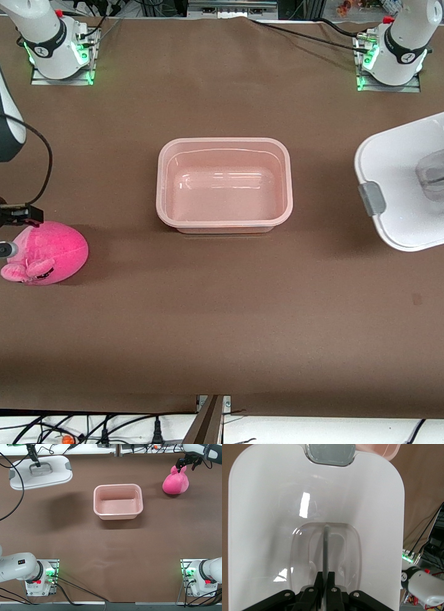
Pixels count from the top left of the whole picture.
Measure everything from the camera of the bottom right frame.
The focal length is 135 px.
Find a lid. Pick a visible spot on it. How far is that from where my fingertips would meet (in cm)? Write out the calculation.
Where the fingertips would meet: pixel (325, 580), depth ≈ 16.4 cm
Lid: pixel (260, 531), depth ≈ 17.2 cm
Ahead = object depth − fingertip depth = 17.2 − 16.4 = 0.8 cm
Right of the fingertips ≈ -8.4 cm
Down from the fingertips ≈ -5.9 cm
Straight-line distance = √(ahead² + right² + down²) = √(0.8² + (-8.4)² + (-5.9)²) = 10.3 cm
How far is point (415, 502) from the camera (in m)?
0.687
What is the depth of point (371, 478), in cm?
18.8
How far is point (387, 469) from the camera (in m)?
0.185
